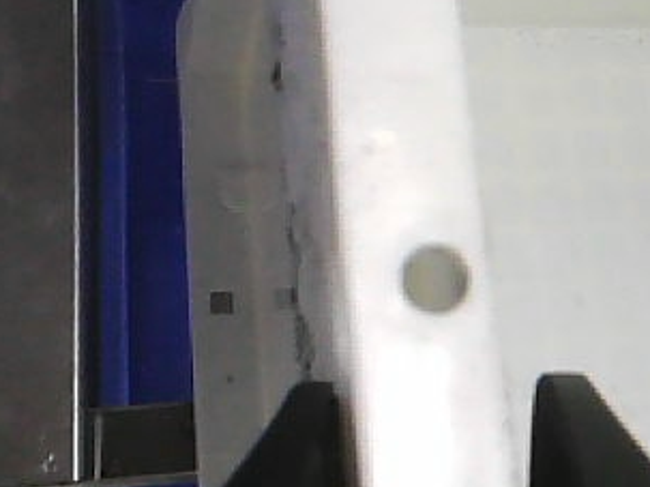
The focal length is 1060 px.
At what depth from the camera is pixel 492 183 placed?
34.0 cm

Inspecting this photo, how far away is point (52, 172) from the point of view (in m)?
0.358

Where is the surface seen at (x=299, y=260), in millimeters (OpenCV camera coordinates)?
(-3, 2, 131)

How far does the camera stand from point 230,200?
9.04 inches

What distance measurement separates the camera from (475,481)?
0.097m

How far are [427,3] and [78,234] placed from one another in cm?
26.0

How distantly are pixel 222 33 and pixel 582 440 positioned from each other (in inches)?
5.89

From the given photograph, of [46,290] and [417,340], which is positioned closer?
[417,340]

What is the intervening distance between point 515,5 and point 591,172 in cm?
5.9

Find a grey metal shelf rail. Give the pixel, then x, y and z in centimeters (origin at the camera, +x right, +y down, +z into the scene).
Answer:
(24, 106), at (-10.0, -4.6, 36.7)

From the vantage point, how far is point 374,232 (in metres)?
0.103

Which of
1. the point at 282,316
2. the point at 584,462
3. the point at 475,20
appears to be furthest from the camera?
the point at 475,20

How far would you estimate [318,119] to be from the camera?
112 mm

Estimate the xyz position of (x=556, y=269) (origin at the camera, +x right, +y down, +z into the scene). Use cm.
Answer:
(6.9, 0.8, 31.3)

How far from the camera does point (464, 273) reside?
10.5cm

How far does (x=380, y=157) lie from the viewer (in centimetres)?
10.5

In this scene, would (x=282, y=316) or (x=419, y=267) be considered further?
(x=282, y=316)
